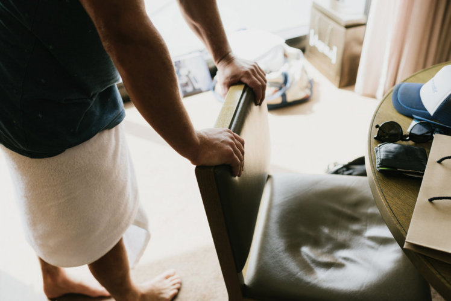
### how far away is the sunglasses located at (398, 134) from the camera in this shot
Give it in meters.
roughly 0.941 meters

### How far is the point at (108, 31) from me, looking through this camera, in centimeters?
roughly 70.5 centimeters

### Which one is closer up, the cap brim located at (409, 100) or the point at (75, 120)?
the point at (75, 120)

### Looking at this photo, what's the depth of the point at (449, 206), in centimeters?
roughly 78.3 centimeters

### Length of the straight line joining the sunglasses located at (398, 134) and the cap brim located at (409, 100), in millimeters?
roughly 126 millimeters

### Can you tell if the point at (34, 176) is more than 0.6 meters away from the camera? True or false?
true

